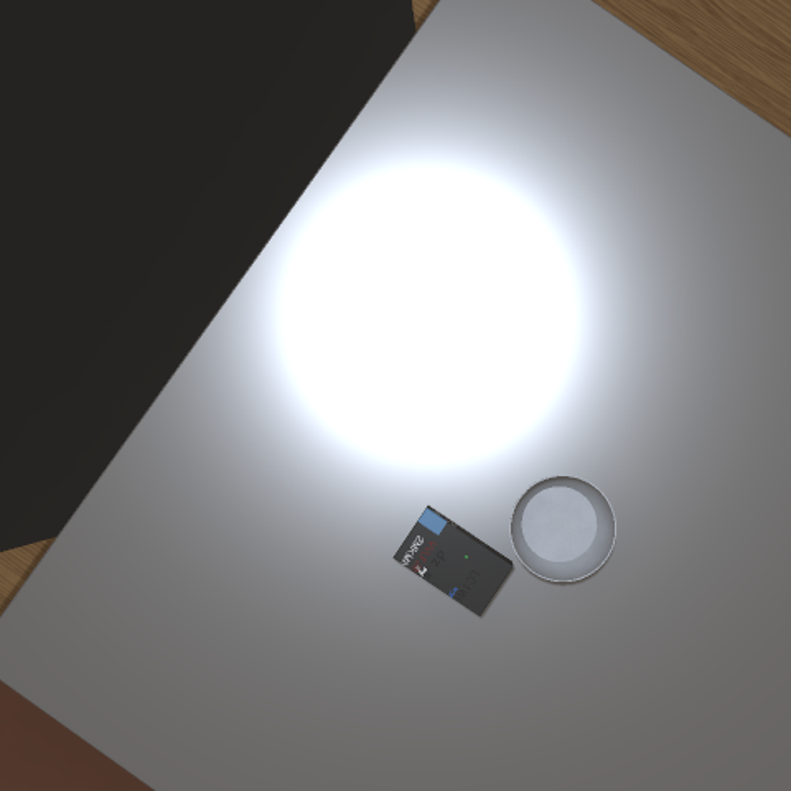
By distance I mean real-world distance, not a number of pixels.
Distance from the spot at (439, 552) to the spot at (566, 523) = 12.5 centimetres
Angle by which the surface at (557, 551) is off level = 0 deg
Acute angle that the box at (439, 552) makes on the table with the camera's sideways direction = 34 deg
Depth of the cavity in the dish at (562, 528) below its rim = 3.4 centimetres
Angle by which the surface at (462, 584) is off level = 0 deg
